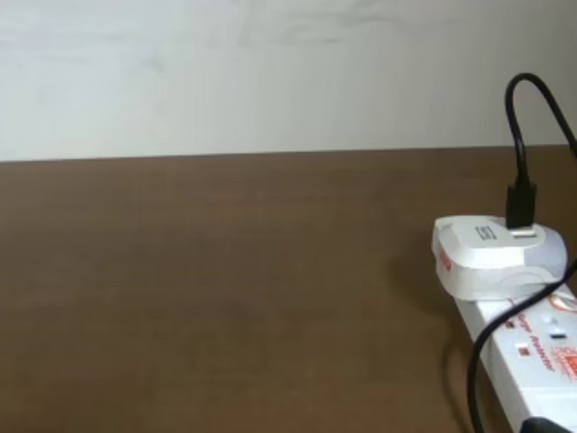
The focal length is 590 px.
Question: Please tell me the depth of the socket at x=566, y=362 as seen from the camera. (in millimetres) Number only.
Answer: 317

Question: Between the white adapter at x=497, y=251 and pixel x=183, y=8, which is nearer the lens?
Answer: white adapter at x=497, y=251

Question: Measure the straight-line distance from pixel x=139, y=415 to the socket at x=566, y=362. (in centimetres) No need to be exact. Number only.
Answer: 22

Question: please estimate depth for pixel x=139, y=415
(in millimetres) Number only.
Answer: 311

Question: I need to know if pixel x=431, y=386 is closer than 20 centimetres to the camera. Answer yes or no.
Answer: No.

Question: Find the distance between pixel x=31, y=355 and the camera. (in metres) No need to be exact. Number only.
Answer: 0.35

